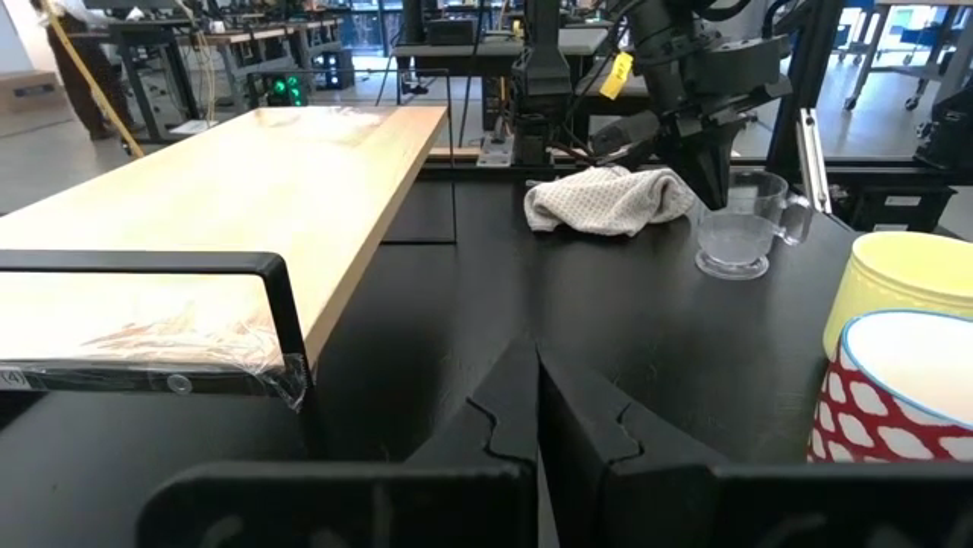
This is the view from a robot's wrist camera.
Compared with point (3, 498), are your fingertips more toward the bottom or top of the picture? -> The fingertips are nearer the top of the picture than point (3, 498).
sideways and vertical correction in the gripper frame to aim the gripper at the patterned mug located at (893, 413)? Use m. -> The alignment correction needed for the patterned mug located at (893, 413) in the gripper's own frame is 0.145 m right and 0.058 m down.
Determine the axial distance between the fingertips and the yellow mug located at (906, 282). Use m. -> Still 0.174 m.
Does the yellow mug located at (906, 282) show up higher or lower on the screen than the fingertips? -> In the picture, the yellow mug located at (906, 282) appears higher than the fingertips.
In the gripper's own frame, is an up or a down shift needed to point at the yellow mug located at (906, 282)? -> In the gripper frame, the vertical direction toward the yellow mug located at (906, 282) is down.
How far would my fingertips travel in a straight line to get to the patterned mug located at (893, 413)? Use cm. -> Around 16.8 cm to the patterned mug located at (893, 413).
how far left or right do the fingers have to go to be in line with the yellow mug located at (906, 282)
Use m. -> My estimate is 0.235 m right.
